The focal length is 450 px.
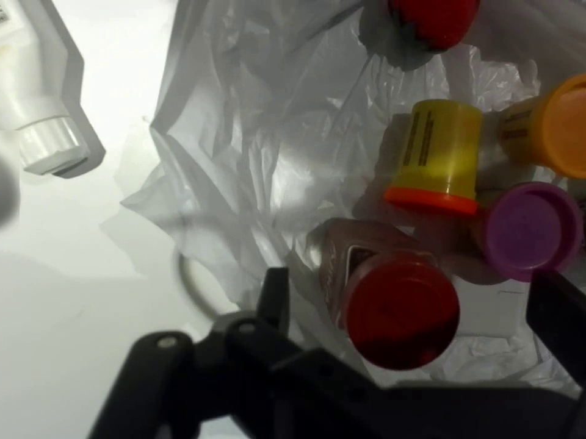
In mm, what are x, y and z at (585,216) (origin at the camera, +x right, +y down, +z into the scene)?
(170, -2, 250)

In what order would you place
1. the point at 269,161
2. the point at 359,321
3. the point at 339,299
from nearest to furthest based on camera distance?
the point at 359,321
the point at 339,299
the point at 269,161

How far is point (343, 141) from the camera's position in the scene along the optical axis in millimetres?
257

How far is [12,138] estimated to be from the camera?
0.227 m

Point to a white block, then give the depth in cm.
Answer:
[489,308], 27.4 cm

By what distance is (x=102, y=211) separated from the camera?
0.872ft

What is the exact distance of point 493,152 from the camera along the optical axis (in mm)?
265

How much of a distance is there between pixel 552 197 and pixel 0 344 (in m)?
0.319

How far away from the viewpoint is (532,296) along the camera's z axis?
15.2 cm

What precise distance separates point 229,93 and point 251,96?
0.019 m

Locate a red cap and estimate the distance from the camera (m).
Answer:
[403, 311], 0.167 m

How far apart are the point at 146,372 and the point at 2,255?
0.215 metres

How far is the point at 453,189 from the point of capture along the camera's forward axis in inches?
8.77

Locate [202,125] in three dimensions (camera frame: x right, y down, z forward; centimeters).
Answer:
(-4.0, -4.2, 20.4)

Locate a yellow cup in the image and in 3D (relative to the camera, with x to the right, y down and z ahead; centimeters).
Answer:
[442, 149], at (7.7, -3.6, 22.5)

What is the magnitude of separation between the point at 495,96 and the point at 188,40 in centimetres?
17.9

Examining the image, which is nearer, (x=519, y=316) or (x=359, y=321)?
(x=359, y=321)

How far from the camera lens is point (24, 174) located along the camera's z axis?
0.857 feet

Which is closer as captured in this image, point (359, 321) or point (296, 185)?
point (359, 321)

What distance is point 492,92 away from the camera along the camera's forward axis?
26.0 centimetres
